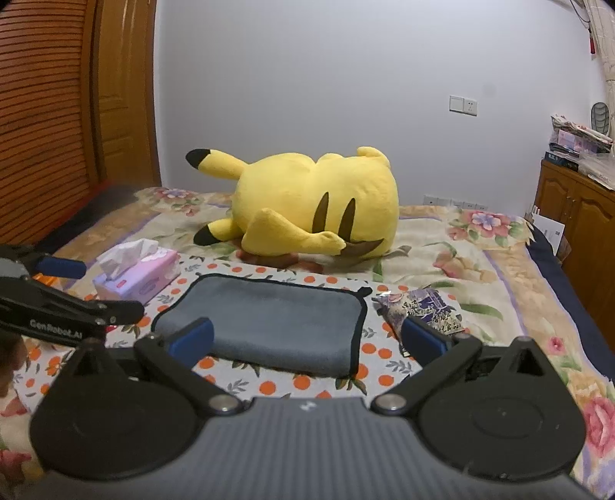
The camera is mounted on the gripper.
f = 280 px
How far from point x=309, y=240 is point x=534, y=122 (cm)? ~166.1 cm
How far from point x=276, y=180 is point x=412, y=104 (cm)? ~118.8 cm
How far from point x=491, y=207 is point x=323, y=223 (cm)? ~143.3 cm
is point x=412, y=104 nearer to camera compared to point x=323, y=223 nope
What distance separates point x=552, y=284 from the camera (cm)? ~52.6 cm
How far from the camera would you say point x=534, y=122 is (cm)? ~117.0 cm
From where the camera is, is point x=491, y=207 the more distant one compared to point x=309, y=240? yep
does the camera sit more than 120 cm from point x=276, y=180 nope
